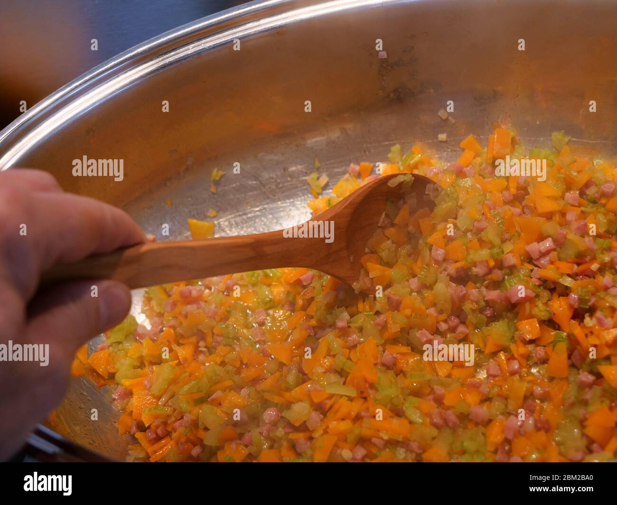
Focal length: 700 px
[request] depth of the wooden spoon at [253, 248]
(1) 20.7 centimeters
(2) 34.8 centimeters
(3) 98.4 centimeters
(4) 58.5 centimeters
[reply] 2
